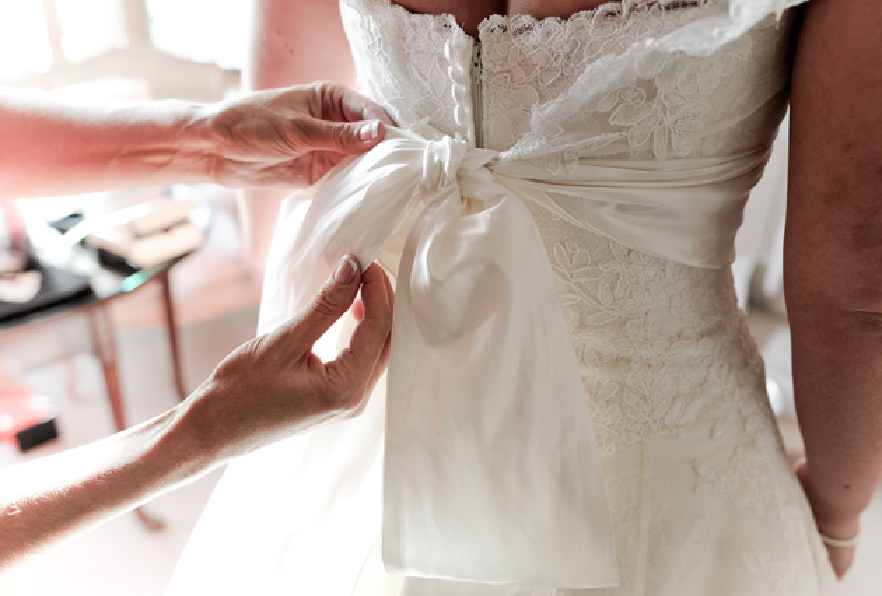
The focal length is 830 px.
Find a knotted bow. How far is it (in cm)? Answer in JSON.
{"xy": [492, 342], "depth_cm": 70.9}
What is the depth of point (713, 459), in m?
0.834
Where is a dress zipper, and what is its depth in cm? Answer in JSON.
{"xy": [478, 97], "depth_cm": 76.6}
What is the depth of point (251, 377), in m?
0.757
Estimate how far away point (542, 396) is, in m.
0.716
